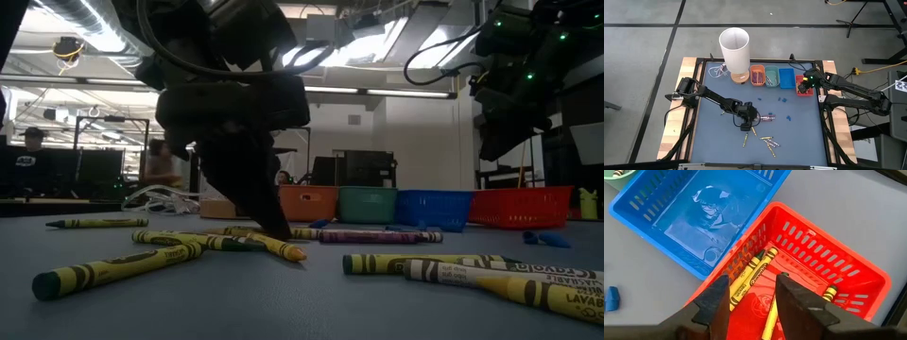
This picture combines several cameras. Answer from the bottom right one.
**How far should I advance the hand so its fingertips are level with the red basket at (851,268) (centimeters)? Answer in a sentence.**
Moving straight along its axis, the tool tip reaches the level of the red basket at (851,268) after 6.0 centimeters.

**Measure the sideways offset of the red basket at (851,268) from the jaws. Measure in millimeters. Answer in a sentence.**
Measured sideways from the fingers, the position of the red basket at (851,268) is 88 millimeters right.

